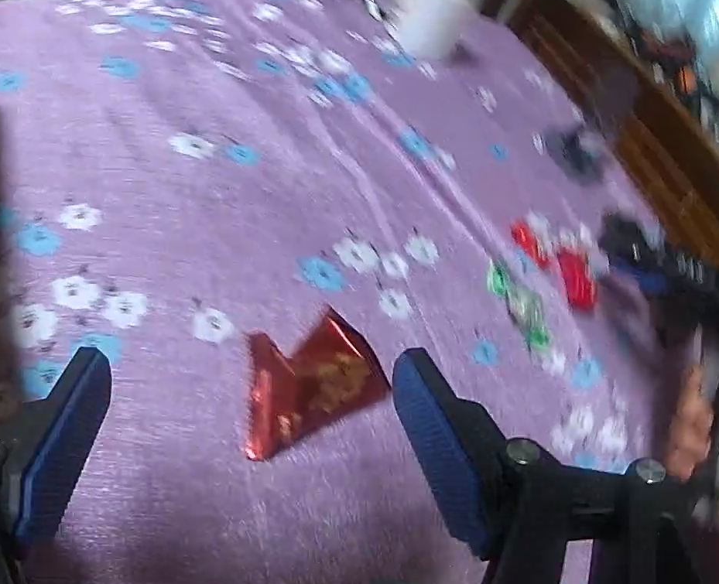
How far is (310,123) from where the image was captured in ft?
1.055

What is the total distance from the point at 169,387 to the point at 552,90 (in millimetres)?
668

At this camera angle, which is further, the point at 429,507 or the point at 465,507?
the point at 429,507

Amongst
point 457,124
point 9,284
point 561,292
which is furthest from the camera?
point 457,124

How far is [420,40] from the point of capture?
1.563 ft

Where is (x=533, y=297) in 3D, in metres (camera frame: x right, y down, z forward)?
(0.126, 0.007, 0.326)

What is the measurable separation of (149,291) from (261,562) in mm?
130

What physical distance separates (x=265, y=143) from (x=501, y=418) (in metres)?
0.222

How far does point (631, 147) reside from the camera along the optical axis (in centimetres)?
100.8

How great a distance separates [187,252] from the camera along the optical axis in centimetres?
22.3

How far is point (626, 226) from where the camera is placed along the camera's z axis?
0.469m

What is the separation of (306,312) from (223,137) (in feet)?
0.423

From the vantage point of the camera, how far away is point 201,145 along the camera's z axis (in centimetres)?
26.6

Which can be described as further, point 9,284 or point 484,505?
point 9,284

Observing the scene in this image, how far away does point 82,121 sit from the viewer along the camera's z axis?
23.5 centimetres

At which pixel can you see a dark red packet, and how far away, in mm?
(312, 390), 190 mm

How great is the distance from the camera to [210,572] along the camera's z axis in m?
0.151

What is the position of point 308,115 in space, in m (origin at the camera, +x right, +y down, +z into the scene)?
(-0.034, -0.127, 0.325)

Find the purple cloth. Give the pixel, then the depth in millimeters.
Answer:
[220,203], 249 millimeters
